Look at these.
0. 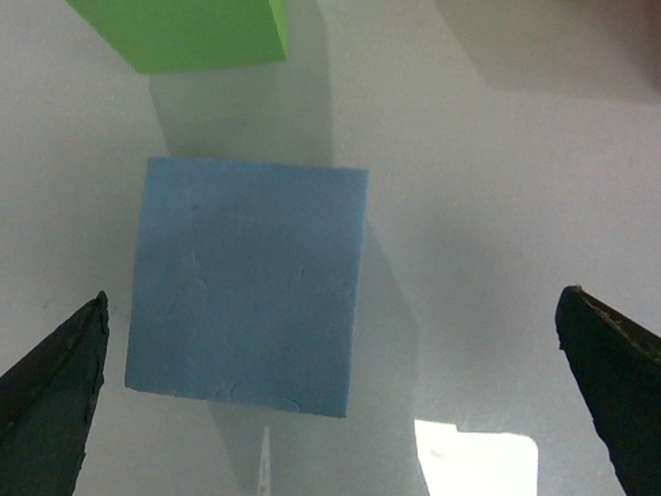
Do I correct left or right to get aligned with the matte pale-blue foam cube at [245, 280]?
To reach the matte pale-blue foam cube at [245, 280], the hand has to go left.
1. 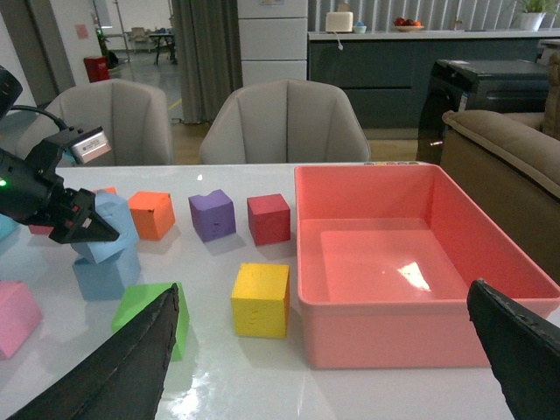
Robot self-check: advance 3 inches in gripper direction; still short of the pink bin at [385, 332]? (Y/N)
Y
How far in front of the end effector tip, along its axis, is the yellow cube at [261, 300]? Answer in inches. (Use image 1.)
The yellow cube at [261, 300] lies ahead of the gripper tips, along the gripper axis, by 8.0 inches.
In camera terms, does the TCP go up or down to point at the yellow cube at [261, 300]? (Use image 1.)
Going by the hand-eye camera, the hand must shift toward the yellow cube at [261, 300] down.
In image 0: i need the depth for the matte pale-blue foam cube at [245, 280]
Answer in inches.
Looking through the camera, the matte pale-blue foam cube at [245, 280] is about 5.2 inches away.
